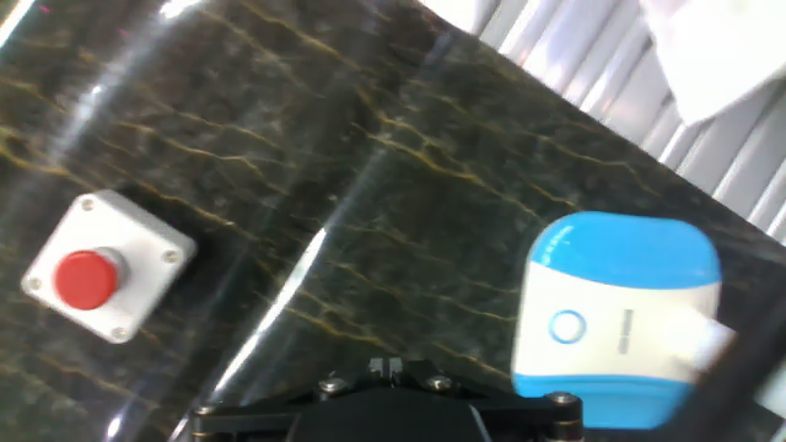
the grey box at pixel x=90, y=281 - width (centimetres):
7.3
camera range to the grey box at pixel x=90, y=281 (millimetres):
314
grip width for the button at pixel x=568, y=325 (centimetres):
2.7
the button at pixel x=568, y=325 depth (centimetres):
42.3
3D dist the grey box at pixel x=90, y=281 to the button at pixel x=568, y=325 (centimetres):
32.5
